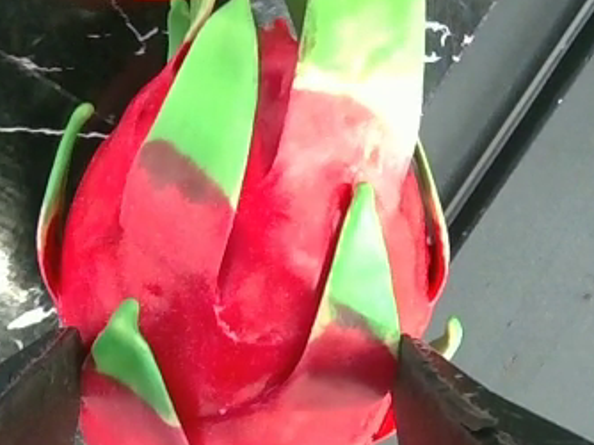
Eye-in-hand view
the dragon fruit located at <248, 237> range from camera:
0.134 metres
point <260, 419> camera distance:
0.133 metres
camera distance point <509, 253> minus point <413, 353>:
0.133 metres
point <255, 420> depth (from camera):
0.133 metres
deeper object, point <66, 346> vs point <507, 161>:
point <507, 161>
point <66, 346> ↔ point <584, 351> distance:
0.225 metres
